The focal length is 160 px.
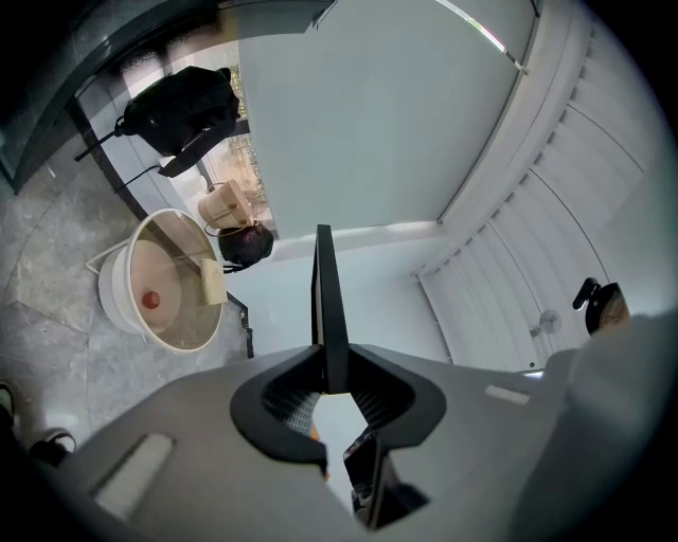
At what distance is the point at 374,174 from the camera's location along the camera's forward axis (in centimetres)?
99.9

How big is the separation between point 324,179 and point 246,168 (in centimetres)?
64.2

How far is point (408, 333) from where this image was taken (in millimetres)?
2080

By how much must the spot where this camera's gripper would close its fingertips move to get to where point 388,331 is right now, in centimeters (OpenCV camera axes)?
(66.0, 82.3, 196.4)

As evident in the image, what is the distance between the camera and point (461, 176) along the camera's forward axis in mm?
1142

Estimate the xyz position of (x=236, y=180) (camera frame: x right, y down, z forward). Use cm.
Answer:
(-81.1, -69.6, 103.6)

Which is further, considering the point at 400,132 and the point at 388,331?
the point at 388,331

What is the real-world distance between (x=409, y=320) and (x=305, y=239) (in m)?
1.85

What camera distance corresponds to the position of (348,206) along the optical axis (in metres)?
1.21

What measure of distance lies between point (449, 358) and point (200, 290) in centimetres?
296.3

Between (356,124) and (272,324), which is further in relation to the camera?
(272,324)

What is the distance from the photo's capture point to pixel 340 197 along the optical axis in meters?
1.11

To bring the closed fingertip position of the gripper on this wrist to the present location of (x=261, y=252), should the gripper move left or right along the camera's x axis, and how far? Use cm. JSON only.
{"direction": "left", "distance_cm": 52.7}

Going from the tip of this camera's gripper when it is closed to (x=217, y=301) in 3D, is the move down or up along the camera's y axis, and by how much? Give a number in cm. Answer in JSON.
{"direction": "down", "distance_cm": 10.8}

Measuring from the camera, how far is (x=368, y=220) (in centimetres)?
141.4

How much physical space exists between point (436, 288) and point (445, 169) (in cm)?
179.5

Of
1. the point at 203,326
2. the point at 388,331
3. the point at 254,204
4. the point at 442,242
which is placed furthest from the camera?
the point at 388,331

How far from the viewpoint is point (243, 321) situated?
1843 mm

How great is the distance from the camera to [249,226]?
94.8cm

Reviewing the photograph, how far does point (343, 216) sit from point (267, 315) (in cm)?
162.3

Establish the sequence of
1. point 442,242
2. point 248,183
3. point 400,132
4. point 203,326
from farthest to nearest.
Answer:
point 442,242, point 248,183, point 400,132, point 203,326

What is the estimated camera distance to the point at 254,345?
1.81 metres

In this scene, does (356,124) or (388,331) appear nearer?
(356,124)

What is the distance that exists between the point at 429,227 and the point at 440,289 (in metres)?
1.14

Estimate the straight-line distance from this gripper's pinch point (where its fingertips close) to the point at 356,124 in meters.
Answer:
1.01

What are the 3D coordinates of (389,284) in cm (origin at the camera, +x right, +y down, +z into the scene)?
(76.2, 24.1, 239.6)

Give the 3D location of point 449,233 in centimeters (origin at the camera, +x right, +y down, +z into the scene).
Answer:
(128.0, -41.3, 163.1)
